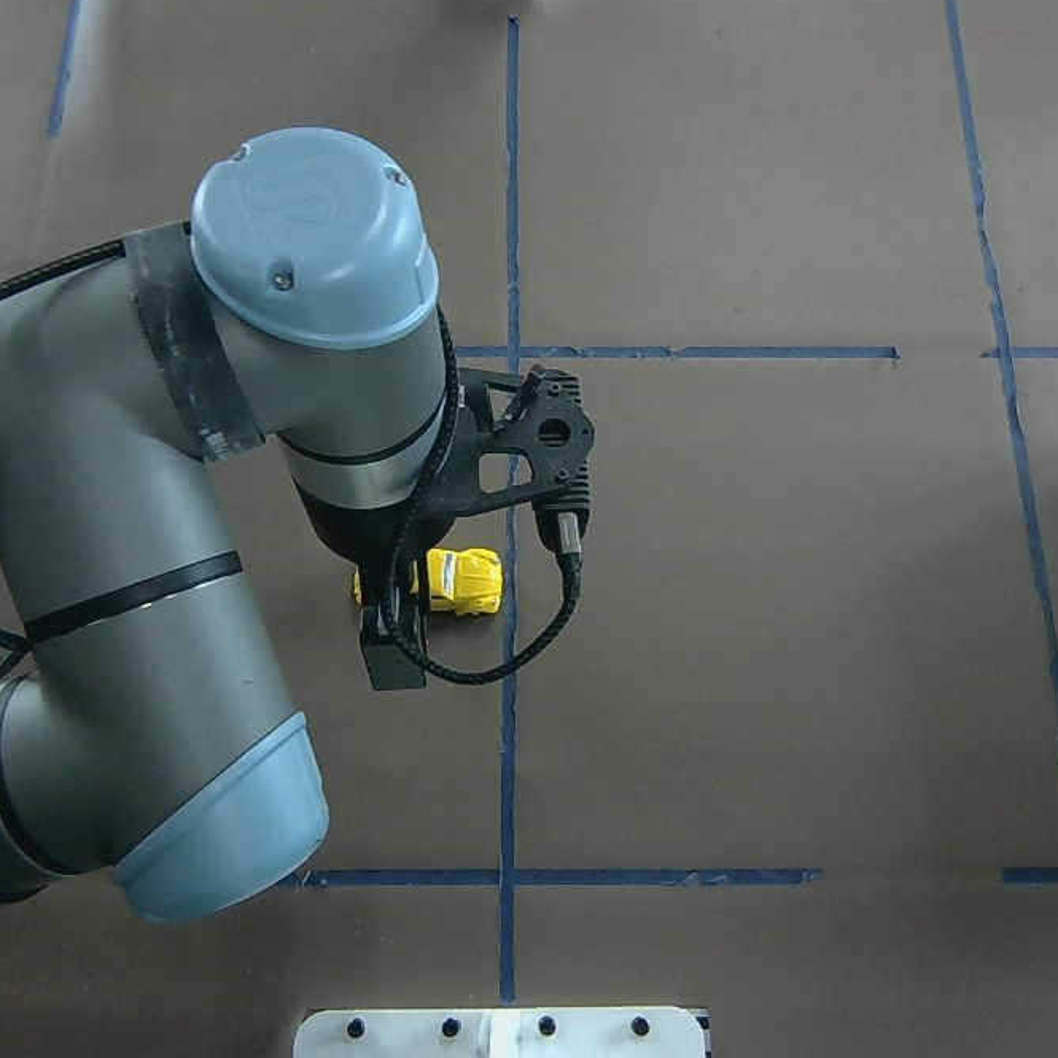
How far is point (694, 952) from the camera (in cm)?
74.0
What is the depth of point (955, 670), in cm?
81.1
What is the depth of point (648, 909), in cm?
75.1
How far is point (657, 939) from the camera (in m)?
0.742
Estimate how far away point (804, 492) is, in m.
0.858
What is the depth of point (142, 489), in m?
0.365
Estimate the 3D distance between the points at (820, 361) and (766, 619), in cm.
22.1
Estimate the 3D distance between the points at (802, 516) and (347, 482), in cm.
48.5
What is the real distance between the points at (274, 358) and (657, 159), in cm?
67.2
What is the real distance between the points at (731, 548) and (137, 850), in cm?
56.0
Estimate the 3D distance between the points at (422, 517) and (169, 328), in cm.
14.9
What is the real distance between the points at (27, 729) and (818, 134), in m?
0.831
